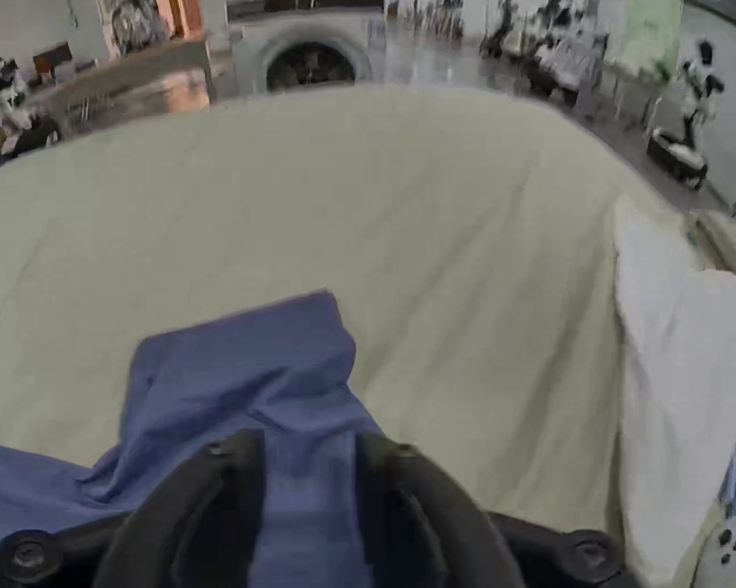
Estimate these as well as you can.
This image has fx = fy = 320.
Please tell me the depth of the spot at pixel (404, 161) as seen from the camera. Round it. Answer in a sentence.
The camera's distance to the spot at pixel (404, 161) comes out to 39 centimetres.

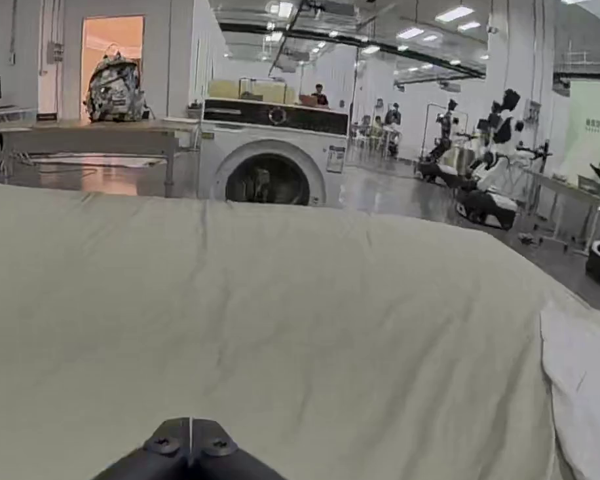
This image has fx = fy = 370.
Please tell me the depth of the spot at pixel (240, 69) as seen from the camera. Round it. Answer in a sentence.
The camera's distance to the spot at pixel (240, 69) comes out to 729 centimetres.

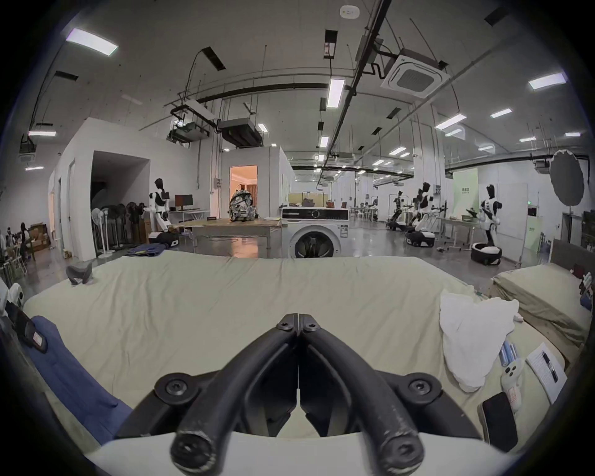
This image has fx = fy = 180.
Please tell me the depth of the spot at pixel (381, 349) as seen from the camera. Round it. Answer in a sentence.
The camera's distance to the spot at pixel (381, 349) comes out to 32 centimetres.

